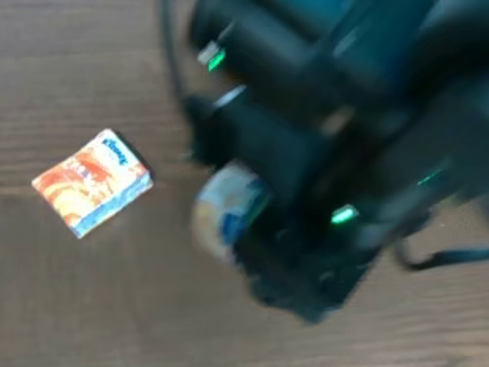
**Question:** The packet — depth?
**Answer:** It's 388 millimetres away.

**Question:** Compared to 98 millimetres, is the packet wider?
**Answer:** No

